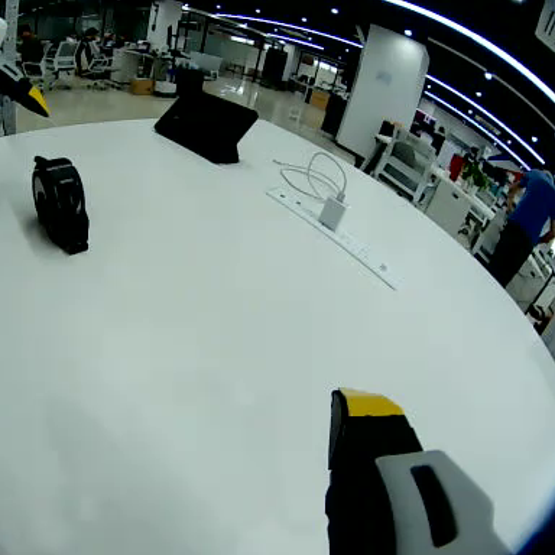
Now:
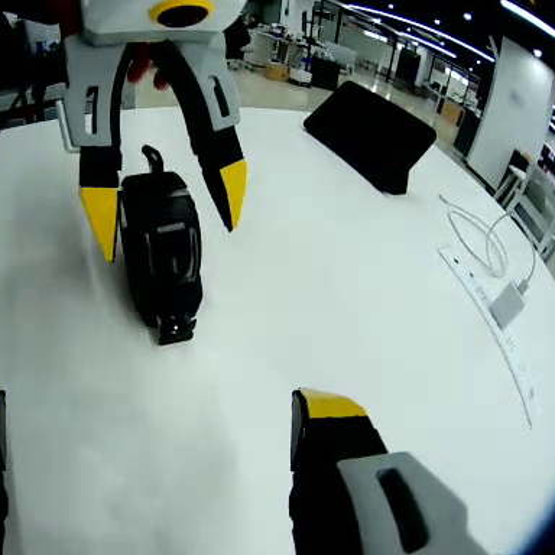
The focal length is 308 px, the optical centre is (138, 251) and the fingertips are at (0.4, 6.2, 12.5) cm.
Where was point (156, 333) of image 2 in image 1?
[67, 250]
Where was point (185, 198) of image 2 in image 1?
[71, 167]
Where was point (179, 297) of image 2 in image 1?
[77, 221]
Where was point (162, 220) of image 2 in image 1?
[61, 177]
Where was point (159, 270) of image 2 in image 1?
[64, 205]
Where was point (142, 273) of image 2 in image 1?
[52, 211]
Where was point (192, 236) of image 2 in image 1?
[78, 186]
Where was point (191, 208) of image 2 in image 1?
[75, 172]
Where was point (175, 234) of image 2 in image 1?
[69, 184]
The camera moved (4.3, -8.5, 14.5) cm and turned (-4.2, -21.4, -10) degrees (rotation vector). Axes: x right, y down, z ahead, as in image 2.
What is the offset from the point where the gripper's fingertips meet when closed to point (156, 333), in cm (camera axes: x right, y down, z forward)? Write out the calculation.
In image 1: (67, 250)
Lens distortion: small
With the camera's turn undone = (67, 250) rotated by (4.2, 21.4, 10) degrees = (186, 225)
Disparity in y = 225 - 333 = -108 px
Pixels from centre = 225 - 251 = -26 px
Depth = (focal length × move down - pixels from centre × move ahead) / disparity = (308 × (-8.5) - (-26) × 14.5) / (-108) = (-2618 - (-377)) / (-108) = -2241 / (-108) = 20.8 cm
Right of the camera ≈ 1.3 cm
Down from the camera ≈ 5.7 cm
From the fingertips = (right, down, depth) - fingertips = (1.3, 5.7, 20.8) - (0.4, 6.2, 12.5) = (0.9, -0.5, 8.3) cm
Between the fingers? no
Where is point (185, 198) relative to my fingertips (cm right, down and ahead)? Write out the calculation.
In image 1: (71, 167)
Lens distortion: too large to triangulate
Depth by eye ≈ 17.9 cm
Right of the camera = (x - centre x) × depth / focal length = (185 - 138) × 17.9 / 308 = 2.7 cm
Down from the camera = (y - centre y) × depth / focal length = (198 - 251) × 17.9 / 308 = -3.1 cm
From the fingertips = (right, down, depth) - fingertips = (2.7, -3.1, 17.9) - (0.4, 6.2, 12.5) = (2.3, -9.3, 5.4) cm
Between the fingers? no
